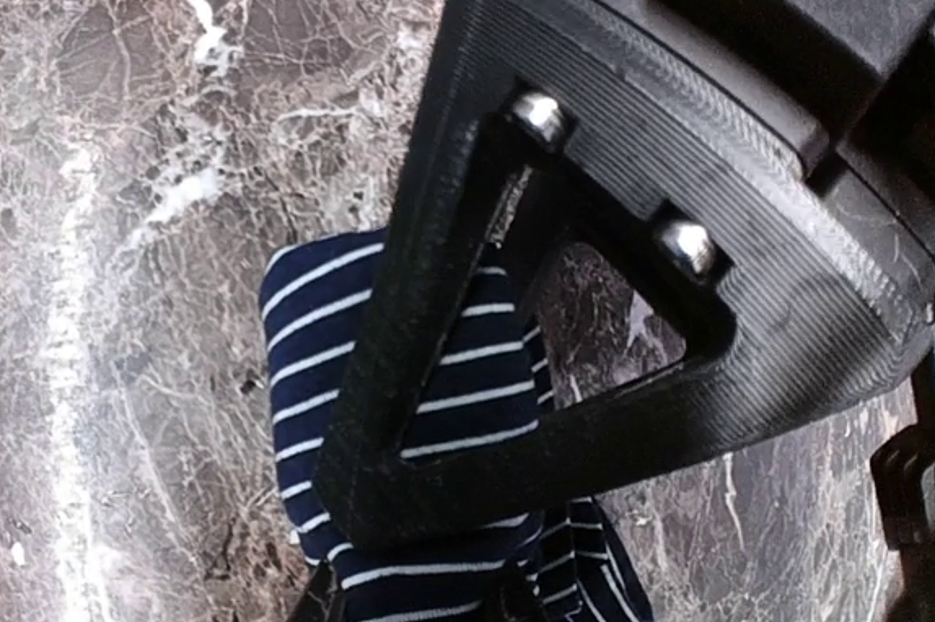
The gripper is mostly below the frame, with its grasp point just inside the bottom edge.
For the hand to aim right at the striped cloth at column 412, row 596, up or down according to its camera? Answer in JSON.

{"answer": "up"}

